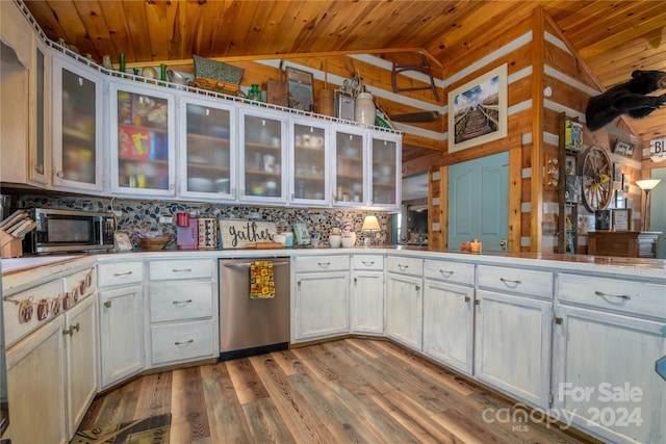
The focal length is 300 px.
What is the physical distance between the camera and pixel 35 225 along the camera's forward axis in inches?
65.5

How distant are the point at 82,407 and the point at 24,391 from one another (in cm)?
73

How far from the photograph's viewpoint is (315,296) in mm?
2717

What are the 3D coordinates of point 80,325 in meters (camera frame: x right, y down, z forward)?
(-1.31, 0.54, 1.54)

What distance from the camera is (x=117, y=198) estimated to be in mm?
2377

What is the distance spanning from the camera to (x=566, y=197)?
3025 mm

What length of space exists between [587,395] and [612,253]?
2634mm

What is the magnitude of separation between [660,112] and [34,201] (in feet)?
24.5

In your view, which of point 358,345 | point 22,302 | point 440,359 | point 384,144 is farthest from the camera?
point 384,144

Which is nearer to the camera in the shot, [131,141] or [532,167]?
[131,141]

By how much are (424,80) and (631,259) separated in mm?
3104

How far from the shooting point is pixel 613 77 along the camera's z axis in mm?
3855

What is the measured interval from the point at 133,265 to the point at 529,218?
11.6ft

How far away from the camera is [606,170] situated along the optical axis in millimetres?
3643

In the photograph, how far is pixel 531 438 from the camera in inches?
60.1

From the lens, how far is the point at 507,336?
183cm

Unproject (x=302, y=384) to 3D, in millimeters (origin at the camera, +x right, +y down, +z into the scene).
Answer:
(-210, 1112, 2025)

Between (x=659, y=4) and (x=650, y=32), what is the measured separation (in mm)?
497

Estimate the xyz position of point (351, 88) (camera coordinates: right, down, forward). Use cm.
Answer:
(21, -152, 338)

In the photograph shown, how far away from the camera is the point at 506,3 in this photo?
2.93m

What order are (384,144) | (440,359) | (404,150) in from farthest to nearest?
1. (404,150)
2. (384,144)
3. (440,359)

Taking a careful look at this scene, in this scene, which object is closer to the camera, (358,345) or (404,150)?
(358,345)

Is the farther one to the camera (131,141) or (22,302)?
(131,141)
